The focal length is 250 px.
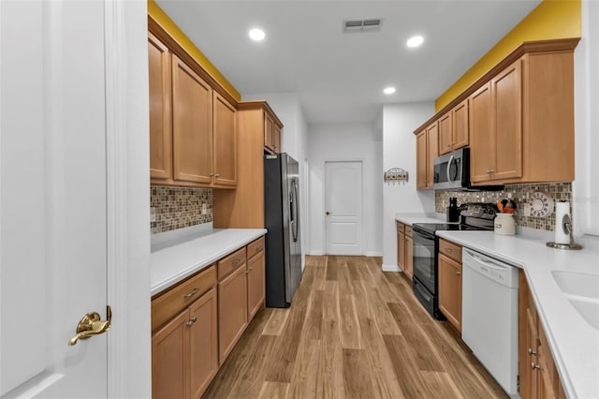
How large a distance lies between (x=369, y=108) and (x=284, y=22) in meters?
2.61

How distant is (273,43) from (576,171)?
2.80m

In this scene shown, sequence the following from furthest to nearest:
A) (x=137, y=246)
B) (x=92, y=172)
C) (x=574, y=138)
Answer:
(x=574, y=138)
(x=137, y=246)
(x=92, y=172)

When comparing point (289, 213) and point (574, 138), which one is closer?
point (574, 138)

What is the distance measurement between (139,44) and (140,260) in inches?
26.8

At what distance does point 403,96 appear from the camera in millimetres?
3994

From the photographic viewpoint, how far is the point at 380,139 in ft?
17.4

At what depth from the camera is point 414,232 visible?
324cm

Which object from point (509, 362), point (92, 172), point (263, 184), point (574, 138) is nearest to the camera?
point (92, 172)

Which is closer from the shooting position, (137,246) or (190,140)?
(137,246)

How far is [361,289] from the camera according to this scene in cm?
346

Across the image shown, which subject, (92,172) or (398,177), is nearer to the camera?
(92,172)

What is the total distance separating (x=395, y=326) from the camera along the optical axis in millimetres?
2467

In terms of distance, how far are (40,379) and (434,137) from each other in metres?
4.05

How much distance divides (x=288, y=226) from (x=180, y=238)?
116 cm

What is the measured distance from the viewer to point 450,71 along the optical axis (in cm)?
325

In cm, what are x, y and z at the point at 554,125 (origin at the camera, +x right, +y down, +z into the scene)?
(189, -55, 189)

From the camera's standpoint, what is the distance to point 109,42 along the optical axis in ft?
2.26

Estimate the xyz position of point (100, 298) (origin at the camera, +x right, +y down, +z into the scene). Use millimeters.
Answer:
(-522, 259, 667)

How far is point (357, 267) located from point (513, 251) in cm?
307

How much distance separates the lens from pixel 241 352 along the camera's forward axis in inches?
81.4

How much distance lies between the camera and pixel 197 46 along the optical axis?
267cm

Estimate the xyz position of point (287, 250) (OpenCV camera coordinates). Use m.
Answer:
(-0.13, 0.58, 2.88)
